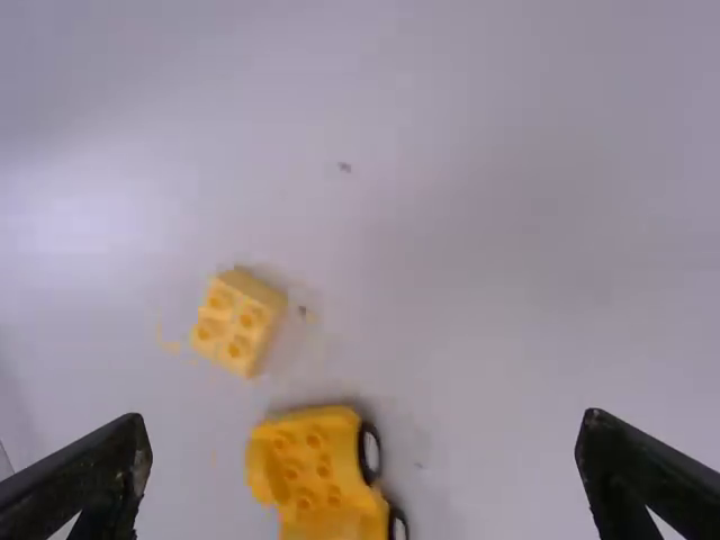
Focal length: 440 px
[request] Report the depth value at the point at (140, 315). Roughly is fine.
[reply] 227 millimetres.
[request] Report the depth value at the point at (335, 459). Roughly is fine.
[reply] 188 millimetres.
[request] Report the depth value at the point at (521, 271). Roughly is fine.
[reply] 179 millimetres.
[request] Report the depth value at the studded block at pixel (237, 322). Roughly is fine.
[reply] 190 millimetres.
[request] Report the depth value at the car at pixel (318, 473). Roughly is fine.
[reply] 196 millimetres.
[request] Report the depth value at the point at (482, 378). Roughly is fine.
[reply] 194 millimetres.
